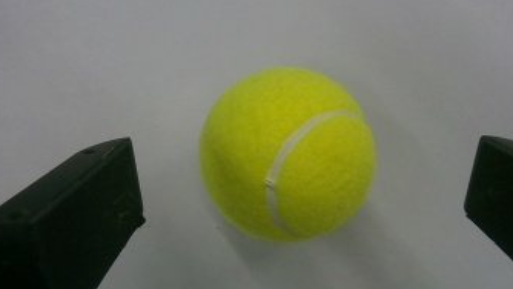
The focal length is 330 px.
The tennis ball at (287, 143) lies at roughly 0.10 m from the camera.
Measured across, the tennis ball at (287, 143) comes to 0.06 m.
